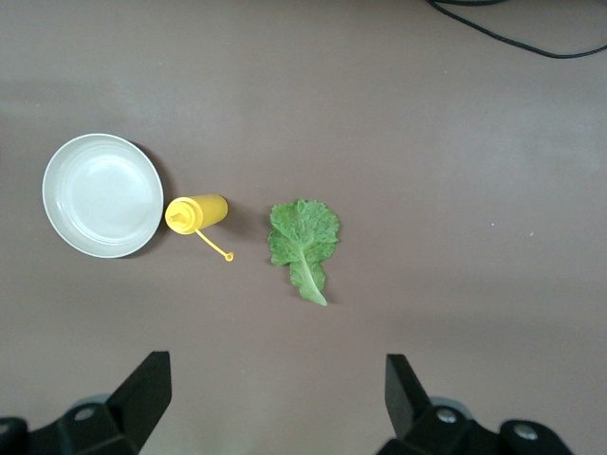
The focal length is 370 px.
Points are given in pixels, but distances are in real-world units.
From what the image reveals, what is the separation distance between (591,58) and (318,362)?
64.4cm

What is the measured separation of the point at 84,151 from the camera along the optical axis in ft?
1.92

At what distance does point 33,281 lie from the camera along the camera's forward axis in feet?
2.09

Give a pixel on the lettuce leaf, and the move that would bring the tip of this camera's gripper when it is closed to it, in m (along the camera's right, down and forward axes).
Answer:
(303, 239), offset (0.008, -0.044, 0.424)

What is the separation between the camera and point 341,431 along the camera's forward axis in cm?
65.9

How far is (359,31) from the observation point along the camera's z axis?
554mm

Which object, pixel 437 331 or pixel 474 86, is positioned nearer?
pixel 474 86

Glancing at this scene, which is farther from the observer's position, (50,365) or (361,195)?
(50,365)

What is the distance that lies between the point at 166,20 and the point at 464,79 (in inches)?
18.42

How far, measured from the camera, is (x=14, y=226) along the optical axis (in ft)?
2.04

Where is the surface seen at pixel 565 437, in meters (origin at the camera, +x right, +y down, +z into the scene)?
(0.458, 0.367, 0.642)

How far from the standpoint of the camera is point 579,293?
0.60 metres

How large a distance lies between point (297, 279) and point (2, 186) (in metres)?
0.52

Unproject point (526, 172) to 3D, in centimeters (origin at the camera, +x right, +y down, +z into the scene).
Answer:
(35.0, -8.9, 57.7)

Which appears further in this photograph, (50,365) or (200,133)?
(50,365)

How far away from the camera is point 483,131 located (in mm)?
570

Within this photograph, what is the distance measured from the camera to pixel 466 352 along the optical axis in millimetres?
626

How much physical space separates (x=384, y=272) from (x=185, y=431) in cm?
46.8
